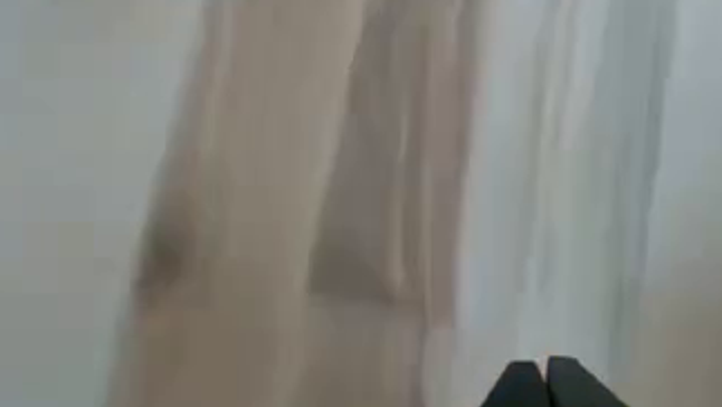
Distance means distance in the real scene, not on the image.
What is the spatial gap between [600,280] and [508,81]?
6.0 cm

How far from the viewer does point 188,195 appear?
0.195 meters

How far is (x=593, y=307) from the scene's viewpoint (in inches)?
7.15

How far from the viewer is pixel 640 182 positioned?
0.620ft

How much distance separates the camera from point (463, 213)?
0.190m

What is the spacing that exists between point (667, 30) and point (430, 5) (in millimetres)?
68

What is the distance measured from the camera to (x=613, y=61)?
19.8 cm

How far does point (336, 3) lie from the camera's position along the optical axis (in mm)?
205

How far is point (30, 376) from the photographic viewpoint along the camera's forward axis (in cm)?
18.7

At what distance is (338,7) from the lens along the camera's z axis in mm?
205

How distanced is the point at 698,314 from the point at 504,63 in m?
0.086

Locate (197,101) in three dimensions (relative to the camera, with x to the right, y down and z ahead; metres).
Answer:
(-0.042, -0.026, 0.201)

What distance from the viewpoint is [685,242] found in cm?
18.4

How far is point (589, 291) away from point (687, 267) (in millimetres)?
28

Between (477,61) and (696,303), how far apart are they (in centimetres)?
8.9

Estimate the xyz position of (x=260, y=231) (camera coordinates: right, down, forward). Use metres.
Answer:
(-0.025, 0.008, 0.192)

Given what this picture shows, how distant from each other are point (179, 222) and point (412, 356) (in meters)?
0.069

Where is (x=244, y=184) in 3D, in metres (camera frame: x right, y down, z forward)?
(-0.029, -0.005, 0.195)
